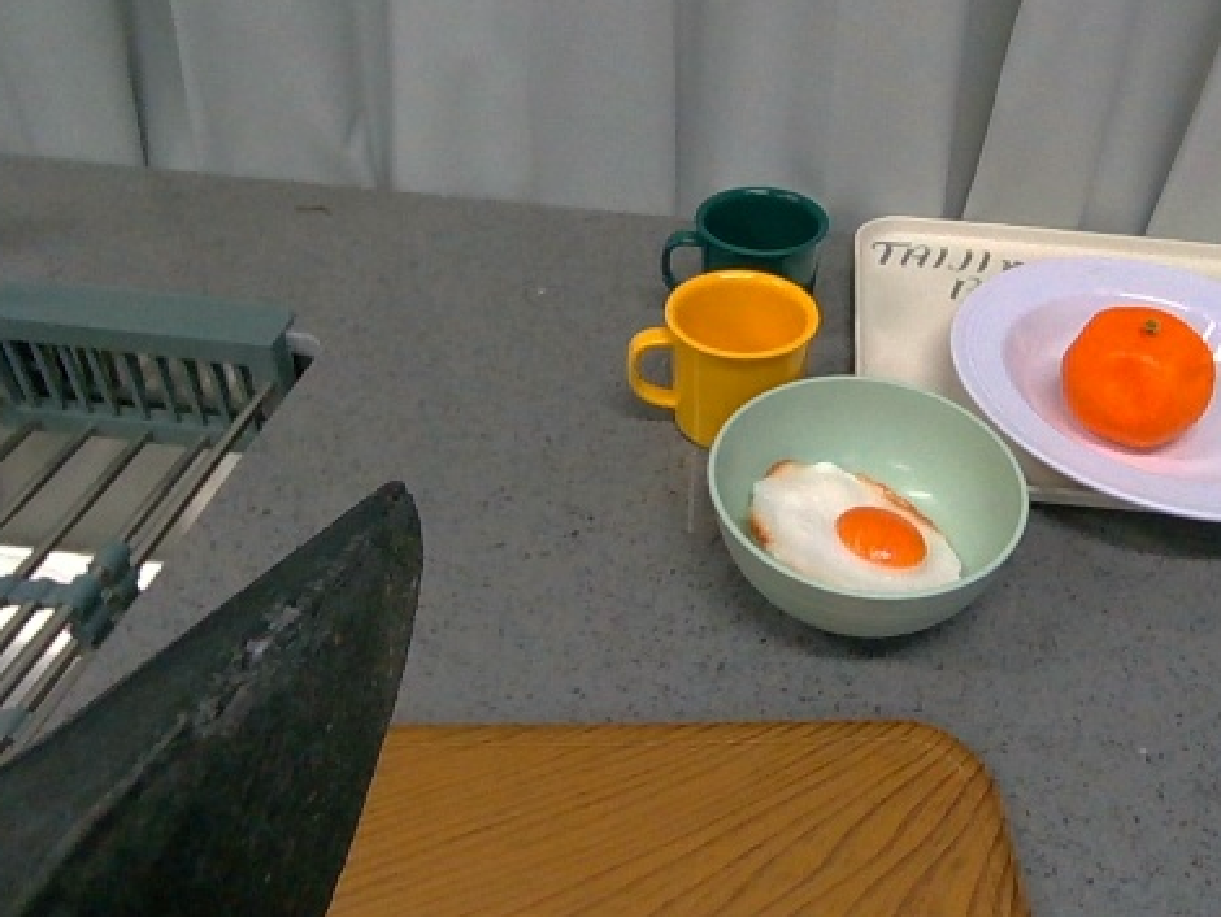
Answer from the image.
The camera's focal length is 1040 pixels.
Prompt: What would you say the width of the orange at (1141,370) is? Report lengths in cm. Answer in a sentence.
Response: The true width of the orange at (1141,370) is 7.2 centimeters.

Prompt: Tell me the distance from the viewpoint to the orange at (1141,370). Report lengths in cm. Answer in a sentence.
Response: The range from the camera to the orange at (1141,370) is 51.9 centimeters.

